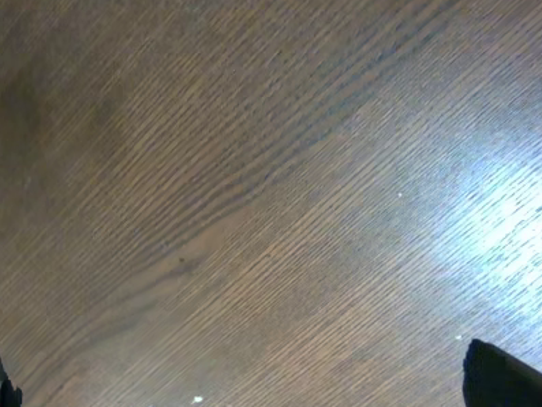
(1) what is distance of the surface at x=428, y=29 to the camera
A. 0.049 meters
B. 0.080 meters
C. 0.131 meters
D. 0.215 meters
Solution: D. 0.215 meters
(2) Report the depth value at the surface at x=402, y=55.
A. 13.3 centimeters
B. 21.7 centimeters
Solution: B. 21.7 centimeters
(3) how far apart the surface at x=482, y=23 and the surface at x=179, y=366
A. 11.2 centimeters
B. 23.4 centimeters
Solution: B. 23.4 centimeters
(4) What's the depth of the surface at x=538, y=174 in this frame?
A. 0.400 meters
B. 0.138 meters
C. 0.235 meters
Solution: C. 0.235 meters
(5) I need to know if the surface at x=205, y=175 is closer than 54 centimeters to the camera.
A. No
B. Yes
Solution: B. Yes
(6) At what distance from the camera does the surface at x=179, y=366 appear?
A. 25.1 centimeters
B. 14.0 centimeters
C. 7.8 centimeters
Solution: A. 25.1 centimeters
